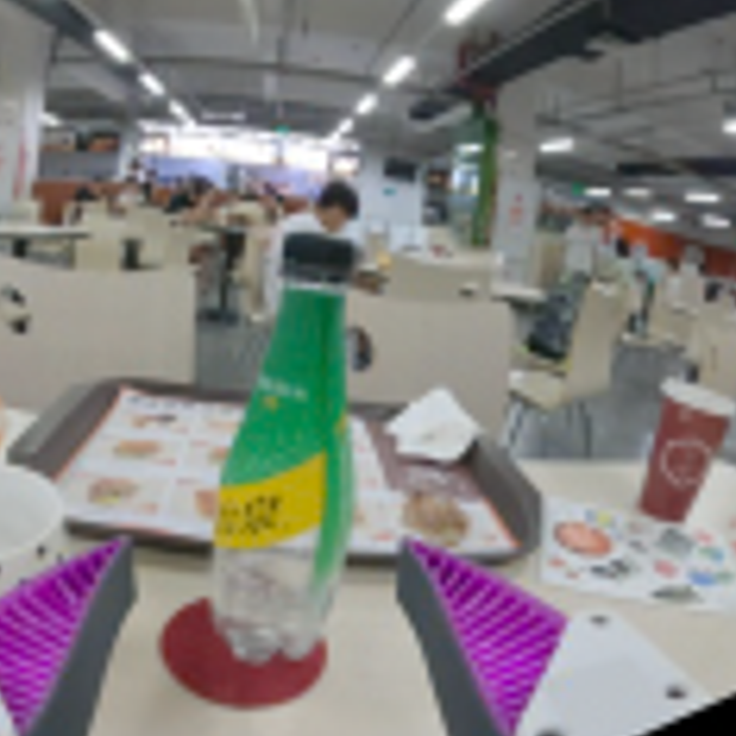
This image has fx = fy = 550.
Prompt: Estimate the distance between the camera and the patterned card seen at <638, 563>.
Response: 400 mm

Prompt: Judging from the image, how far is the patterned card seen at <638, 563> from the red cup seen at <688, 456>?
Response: 122 mm

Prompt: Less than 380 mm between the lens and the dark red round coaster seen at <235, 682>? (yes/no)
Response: yes

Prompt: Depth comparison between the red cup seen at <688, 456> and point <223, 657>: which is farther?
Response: the red cup seen at <688, 456>

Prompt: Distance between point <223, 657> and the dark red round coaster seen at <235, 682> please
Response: 19 mm

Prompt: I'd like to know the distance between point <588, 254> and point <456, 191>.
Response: 2184 mm

